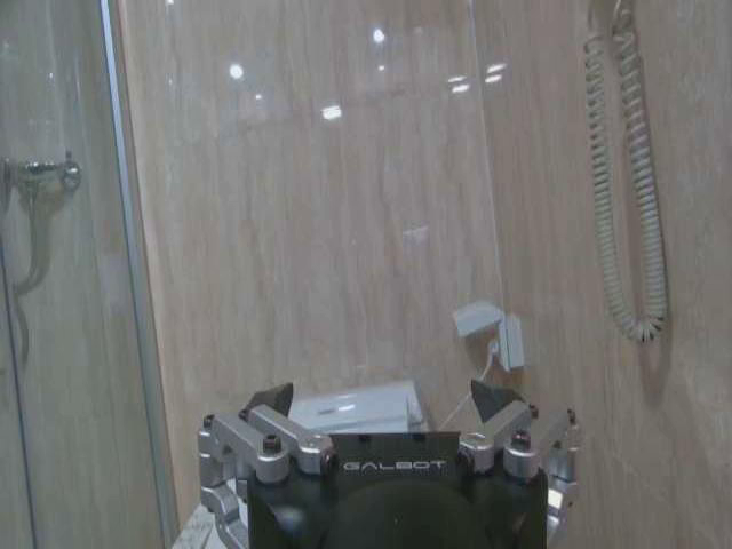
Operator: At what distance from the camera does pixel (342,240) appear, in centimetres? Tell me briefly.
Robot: The z-distance from the camera to pixel (342,240) is 106.8 cm.
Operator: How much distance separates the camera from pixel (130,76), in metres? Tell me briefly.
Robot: The depth of pixel (130,76) is 1.119 m.
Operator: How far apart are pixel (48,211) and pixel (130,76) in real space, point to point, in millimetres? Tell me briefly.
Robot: The straight-line distance between pixel (48,211) and pixel (130,76) is 413 mm.
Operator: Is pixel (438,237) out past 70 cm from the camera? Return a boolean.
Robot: True
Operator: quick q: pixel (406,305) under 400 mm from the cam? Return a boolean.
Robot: False
